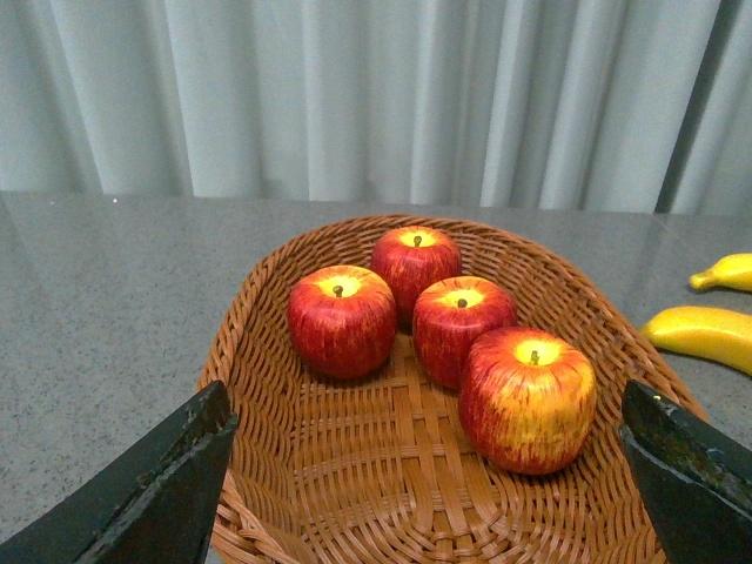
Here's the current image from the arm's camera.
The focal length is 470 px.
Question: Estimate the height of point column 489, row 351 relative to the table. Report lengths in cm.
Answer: 7.9

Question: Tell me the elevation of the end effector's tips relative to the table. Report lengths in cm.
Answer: 15.2

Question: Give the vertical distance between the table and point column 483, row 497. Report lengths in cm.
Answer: 1.6

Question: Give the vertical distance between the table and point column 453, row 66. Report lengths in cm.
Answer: 17.3

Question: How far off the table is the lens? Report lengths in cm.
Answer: 22.1

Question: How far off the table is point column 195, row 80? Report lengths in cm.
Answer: 15.2

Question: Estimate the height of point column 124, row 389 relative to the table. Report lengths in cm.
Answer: 0.0

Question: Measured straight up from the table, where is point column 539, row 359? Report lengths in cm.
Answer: 7.6

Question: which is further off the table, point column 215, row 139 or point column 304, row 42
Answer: point column 304, row 42

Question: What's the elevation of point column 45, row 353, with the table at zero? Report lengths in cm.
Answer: 0.0

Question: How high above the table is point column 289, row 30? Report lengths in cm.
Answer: 20.8

